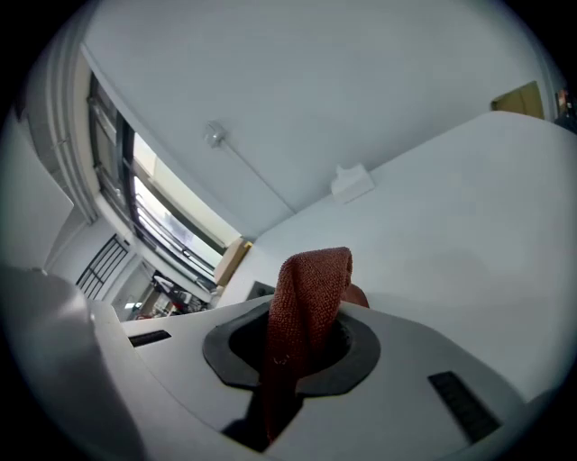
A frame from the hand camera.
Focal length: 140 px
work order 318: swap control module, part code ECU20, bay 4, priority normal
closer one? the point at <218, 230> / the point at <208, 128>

The point at <208, 128>.

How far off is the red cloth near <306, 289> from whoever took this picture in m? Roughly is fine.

About 0.08m.

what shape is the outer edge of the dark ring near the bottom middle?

it's roughly an octagon.

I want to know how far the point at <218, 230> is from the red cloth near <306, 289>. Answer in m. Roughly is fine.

About 1.50m.

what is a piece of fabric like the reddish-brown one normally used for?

it's normally used for wiping or drying things.

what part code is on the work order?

the part code is ECU20.

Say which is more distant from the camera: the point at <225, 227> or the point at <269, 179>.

The point at <225, 227>.

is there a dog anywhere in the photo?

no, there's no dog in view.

